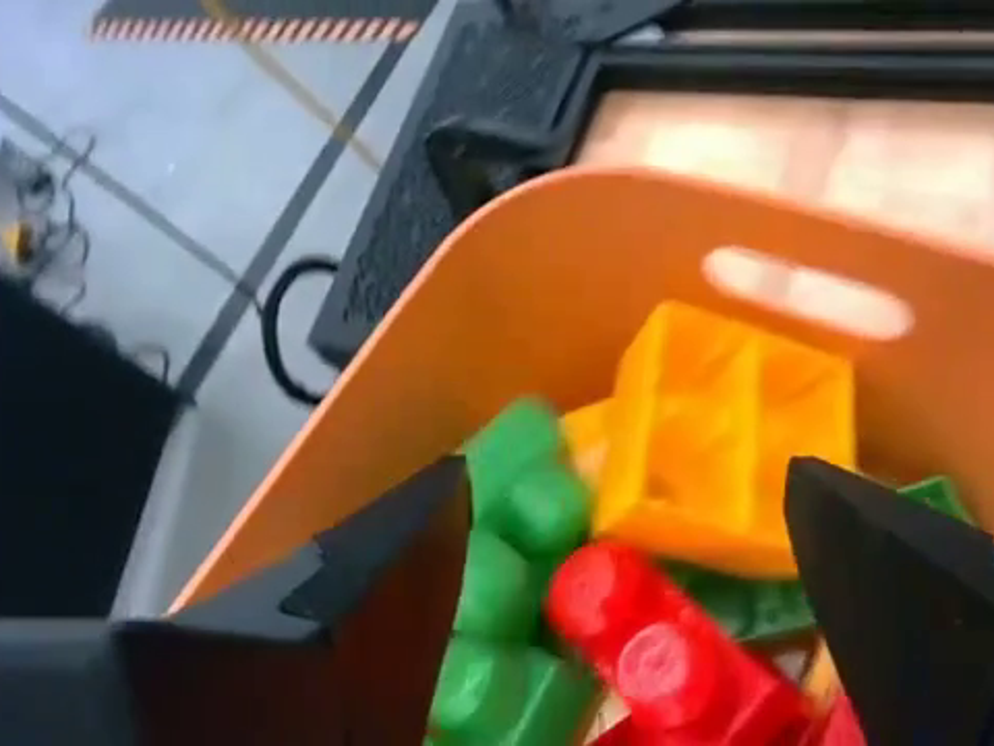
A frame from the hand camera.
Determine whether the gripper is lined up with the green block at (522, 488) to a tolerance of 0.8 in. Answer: no
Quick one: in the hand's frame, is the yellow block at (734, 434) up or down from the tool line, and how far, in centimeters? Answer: Move 2.4 cm down.
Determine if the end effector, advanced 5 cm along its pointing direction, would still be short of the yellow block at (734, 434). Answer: yes
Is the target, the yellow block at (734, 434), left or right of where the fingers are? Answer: Looks like right.
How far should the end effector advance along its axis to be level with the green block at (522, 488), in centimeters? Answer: It's 7.6 cm.
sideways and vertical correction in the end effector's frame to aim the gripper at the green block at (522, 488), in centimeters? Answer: The gripper should go 2.4 cm left and 4.1 cm down.
